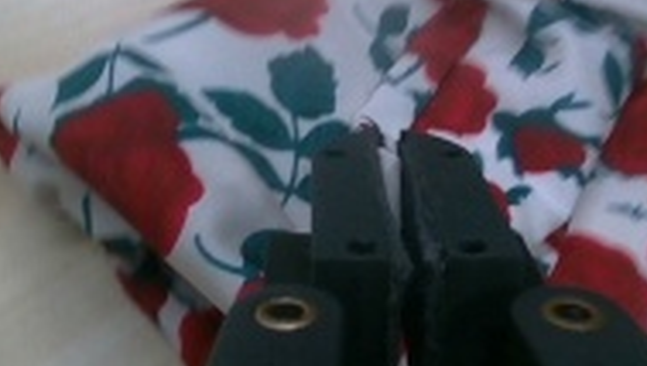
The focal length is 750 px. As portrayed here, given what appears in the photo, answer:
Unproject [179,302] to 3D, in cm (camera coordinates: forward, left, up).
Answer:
(13.8, 2.7, -2.2)

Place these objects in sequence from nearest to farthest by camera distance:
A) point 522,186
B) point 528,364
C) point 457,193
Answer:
point 528,364 → point 457,193 → point 522,186

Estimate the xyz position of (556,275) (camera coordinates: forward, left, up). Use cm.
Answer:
(16.4, -5.1, -2.0)

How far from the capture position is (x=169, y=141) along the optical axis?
13.9 centimetres

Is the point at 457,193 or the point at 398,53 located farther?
the point at 398,53

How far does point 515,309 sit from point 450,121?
103 mm

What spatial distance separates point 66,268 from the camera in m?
0.151

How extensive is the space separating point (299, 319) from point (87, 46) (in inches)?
5.26

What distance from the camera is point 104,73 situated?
0.151m

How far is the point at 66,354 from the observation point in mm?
142

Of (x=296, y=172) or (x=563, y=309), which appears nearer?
(x=563, y=309)

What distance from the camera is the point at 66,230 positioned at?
15.6 centimetres

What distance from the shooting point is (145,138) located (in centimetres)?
13.8

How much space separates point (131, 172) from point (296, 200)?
3.4 centimetres

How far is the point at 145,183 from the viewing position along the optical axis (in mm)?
131

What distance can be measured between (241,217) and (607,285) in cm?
8.5

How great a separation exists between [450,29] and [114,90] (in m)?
0.089

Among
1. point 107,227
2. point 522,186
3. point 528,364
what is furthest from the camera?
point 522,186

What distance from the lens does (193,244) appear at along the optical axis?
0.123m

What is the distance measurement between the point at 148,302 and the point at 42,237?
30mm

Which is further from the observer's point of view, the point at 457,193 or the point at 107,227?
the point at 107,227

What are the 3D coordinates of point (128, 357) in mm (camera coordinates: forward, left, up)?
(142, 37, -33)

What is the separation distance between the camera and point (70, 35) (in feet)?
0.607
